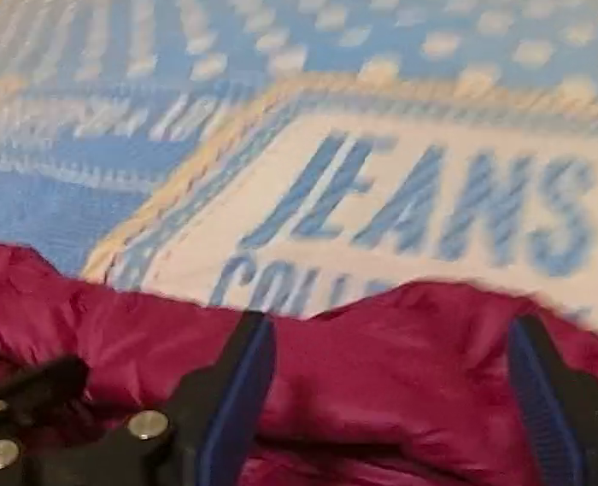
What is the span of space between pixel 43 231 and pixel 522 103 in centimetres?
32.2

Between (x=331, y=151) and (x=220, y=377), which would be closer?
(x=220, y=377)

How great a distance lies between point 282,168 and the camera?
30.6cm

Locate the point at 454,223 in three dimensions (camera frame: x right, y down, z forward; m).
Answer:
(0.077, -0.009, 0.253)

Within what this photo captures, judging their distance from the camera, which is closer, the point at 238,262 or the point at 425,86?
the point at 238,262

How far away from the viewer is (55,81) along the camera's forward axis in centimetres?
46.7

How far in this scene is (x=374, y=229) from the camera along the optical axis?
10.21 inches

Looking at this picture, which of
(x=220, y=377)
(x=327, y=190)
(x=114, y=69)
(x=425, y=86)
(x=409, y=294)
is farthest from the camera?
(x=114, y=69)

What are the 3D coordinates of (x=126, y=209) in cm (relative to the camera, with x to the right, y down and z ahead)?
(-10.4, -1.8, 30.4)

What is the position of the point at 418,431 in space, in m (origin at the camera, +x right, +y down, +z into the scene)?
(0.033, 0.056, 0.145)

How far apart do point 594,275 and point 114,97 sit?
37.8cm

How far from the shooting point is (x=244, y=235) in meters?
0.27

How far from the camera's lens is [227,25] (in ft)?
1.56

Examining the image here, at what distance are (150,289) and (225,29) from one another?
308 mm

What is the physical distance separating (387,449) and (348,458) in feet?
0.04

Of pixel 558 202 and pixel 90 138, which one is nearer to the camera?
pixel 558 202

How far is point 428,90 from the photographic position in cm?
34.2

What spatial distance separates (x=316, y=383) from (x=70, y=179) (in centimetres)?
25.5

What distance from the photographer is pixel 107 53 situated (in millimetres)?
489

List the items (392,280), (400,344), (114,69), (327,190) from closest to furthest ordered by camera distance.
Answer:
(400,344) → (392,280) → (327,190) → (114,69)

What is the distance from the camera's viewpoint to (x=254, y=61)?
41.1 centimetres

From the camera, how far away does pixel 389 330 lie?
17.9 cm

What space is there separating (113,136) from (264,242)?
17.4 cm
